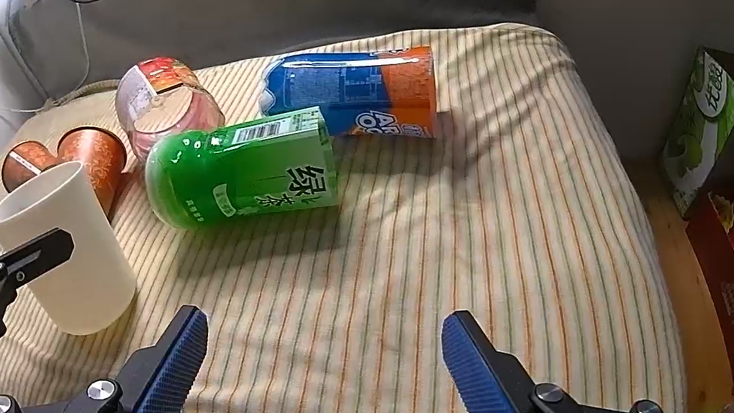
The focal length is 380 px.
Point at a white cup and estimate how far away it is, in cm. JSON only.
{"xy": [93, 288], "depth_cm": 19.7}
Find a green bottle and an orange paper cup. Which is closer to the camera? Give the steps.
Green bottle: pixel (269, 164), depth ≈ 21.7 cm
Orange paper cup: pixel (89, 145), depth ≈ 28.7 cm
Depths: 21.7 < 28.7
Answer: green bottle
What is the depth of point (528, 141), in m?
0.241
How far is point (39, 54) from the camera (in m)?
0.514
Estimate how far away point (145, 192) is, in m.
0.314
